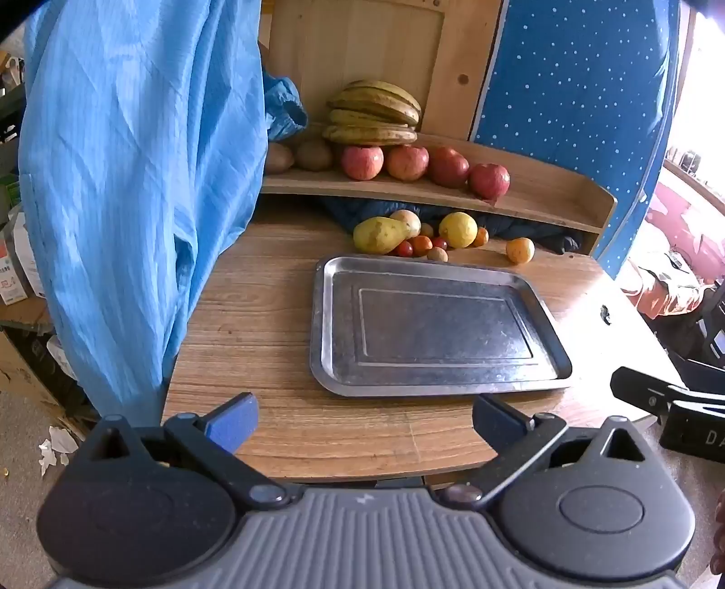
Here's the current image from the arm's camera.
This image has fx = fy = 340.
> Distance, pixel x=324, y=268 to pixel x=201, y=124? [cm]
Around 22.7 centimeters.
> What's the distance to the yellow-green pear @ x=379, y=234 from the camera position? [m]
I'd estimate 0.419 meters.
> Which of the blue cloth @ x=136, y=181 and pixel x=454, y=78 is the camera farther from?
It would be pixel x=454, y=78.
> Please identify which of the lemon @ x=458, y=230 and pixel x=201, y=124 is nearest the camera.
Closer: pixel x=201, y=124
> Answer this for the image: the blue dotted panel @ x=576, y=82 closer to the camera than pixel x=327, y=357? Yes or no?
no
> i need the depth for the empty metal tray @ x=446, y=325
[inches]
The depth is 14.7 inches.
